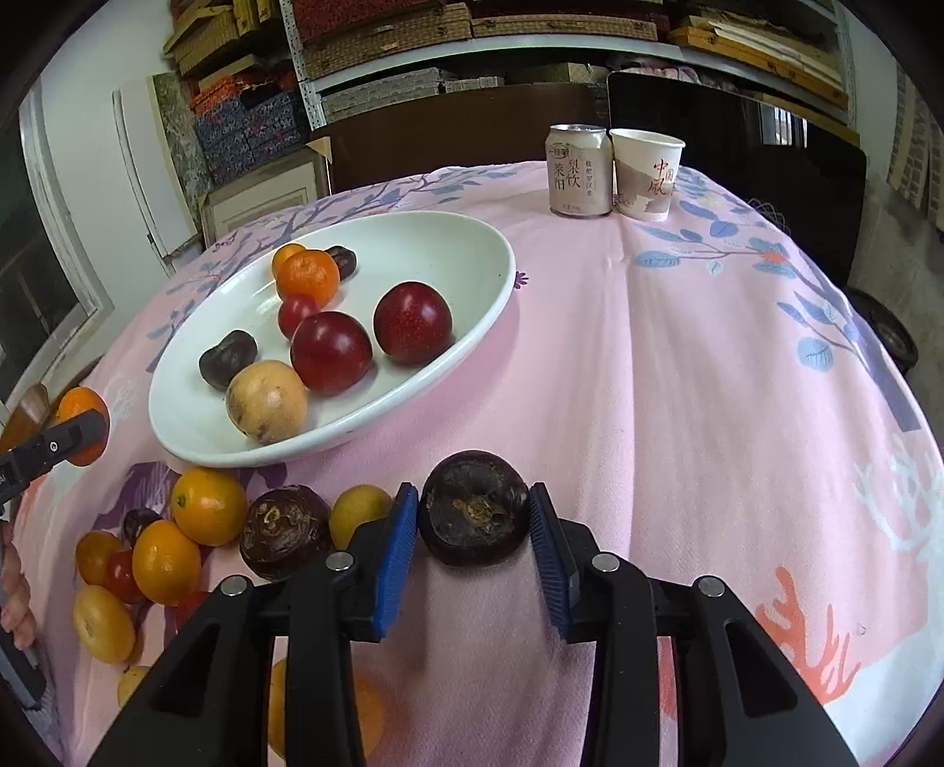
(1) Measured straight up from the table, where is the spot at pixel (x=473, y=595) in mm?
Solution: 0 mm.
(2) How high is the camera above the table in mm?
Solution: 123 mm.
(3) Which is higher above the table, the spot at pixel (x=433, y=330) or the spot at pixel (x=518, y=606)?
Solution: The spot at pixel (x=433, y=330).
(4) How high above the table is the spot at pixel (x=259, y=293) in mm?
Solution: 26 mm.
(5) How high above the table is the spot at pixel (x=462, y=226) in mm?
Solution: 30 mm.
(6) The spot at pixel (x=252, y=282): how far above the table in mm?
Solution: 36 mm.
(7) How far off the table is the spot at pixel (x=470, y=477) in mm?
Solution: 24 mm.
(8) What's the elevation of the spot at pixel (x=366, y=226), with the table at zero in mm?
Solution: 35 mm.
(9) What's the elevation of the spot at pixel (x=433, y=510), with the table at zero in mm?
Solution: 22 mm.
